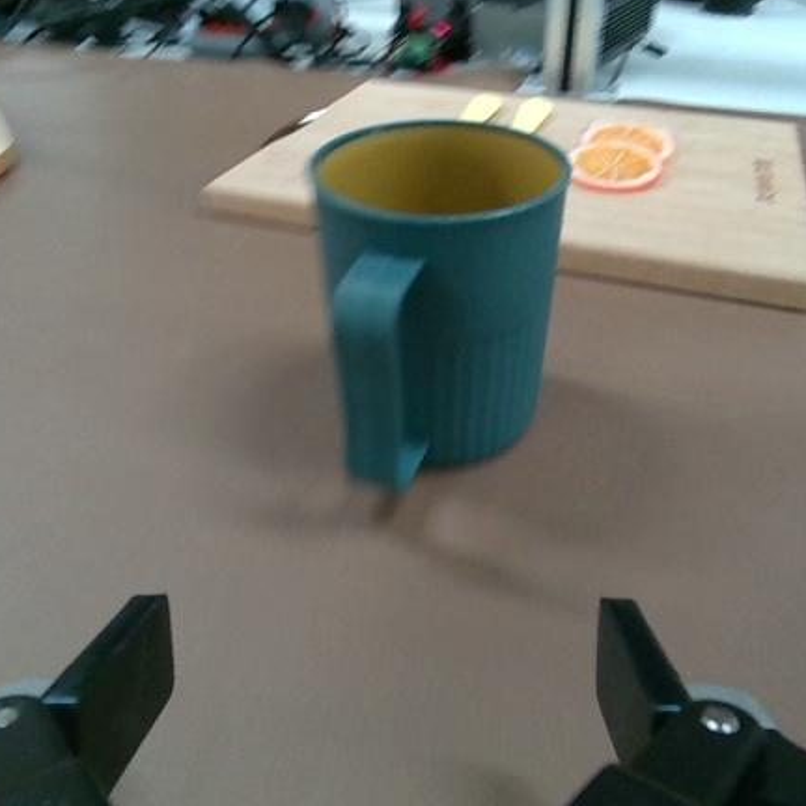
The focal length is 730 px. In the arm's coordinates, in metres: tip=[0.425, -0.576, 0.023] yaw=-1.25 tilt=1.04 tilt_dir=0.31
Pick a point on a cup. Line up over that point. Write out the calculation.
Cup: pixel (437, 303)
Spot straight below the gripper: (388, 714)
Offset right in the image ≈ 0.013 m
Offset up in the image ≈ 0.082 m
Image right, in the arm's axes = (cos(yaw), sin(yaw)) = (cos(-1.25), sin(-1.25)) = (0.315, -0.949)
Image up, in the arm's axes = (-sin(yaw), cos(yaw)) = (0.949, 0.315)
Move = offset right × image right + offset up × image up = 0.013 × (0.315, -0.949) + 0.082 × (0.949, 0.315) = (0.082, 0.013) m
Goal = tip + move = (0.425, -0.576) + (0.082, 0.013) = (0.507, -0.563) m
Distance to move = √(0.082² + 0.013²) = 0.083 m
Lined up before moving (within 0.02 m)? 0.083 ≥ 0.02, so no
